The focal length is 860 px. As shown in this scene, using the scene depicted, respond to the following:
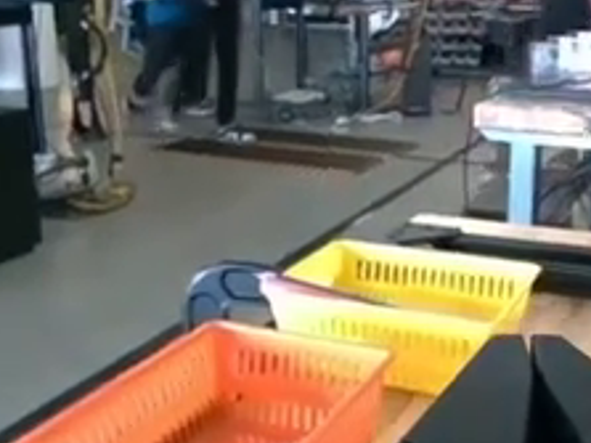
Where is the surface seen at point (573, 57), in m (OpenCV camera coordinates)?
(0.657, -0.390, 1.957)

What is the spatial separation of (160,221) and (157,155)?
55.27 inches

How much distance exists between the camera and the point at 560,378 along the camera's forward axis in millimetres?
87

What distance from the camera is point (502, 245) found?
2.466 ft

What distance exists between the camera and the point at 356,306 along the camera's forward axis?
52.0 cm

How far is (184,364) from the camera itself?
0.473 meters

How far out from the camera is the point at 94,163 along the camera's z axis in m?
4.509

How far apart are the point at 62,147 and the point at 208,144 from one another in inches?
44.19

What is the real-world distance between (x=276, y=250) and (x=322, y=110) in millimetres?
2530

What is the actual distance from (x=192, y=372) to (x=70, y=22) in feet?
14.263

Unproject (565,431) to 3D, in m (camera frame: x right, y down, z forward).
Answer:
(0.026, 0.020, 0.078)

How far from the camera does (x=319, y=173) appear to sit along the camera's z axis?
16.116ft

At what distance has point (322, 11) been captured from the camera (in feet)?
18.009

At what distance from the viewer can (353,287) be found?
0.631 meters

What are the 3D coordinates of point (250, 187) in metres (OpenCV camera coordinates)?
(-0.213, -0.179, 4.627)

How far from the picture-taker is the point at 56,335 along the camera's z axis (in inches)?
113.98
